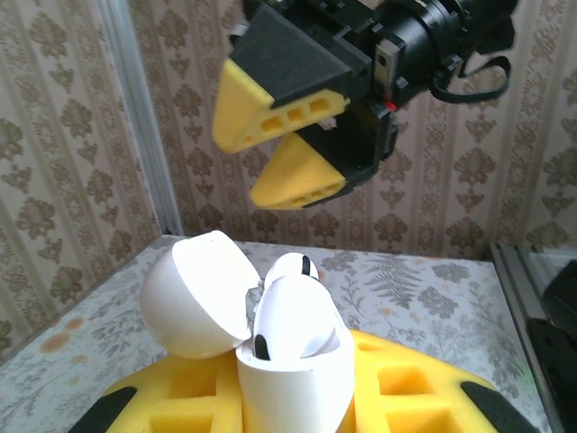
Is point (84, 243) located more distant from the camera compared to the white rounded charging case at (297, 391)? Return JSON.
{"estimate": true}

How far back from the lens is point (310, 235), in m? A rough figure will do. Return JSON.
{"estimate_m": 0.79}

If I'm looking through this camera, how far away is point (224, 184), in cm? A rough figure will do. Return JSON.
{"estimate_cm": 81}

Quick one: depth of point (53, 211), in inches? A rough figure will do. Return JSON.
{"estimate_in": 24}

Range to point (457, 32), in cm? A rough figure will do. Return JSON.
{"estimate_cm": 20}

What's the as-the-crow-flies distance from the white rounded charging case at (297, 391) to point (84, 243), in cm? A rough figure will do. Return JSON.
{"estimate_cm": 74}

